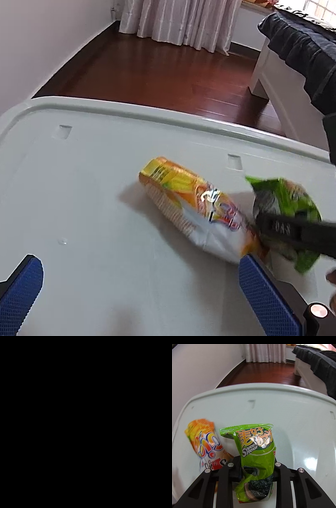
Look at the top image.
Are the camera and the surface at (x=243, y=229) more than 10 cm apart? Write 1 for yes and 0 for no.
1
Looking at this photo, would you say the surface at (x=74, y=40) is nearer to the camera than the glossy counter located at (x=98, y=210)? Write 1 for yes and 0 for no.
0
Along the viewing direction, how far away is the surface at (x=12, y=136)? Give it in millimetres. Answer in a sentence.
The surface at (x=12, y=136) is at a depth of 285 mm.
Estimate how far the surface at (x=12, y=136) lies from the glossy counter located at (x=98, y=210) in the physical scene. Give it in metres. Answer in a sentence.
The vector from the glossy counter located at (x=98, y=210) to the surface at (x=12, y=136) has a length of 0.164 m.
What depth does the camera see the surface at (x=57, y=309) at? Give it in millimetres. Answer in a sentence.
Measured from the camera, the surface at (x=57, y=309) is 165 mm away.
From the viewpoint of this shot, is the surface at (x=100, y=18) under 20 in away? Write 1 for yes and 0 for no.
0
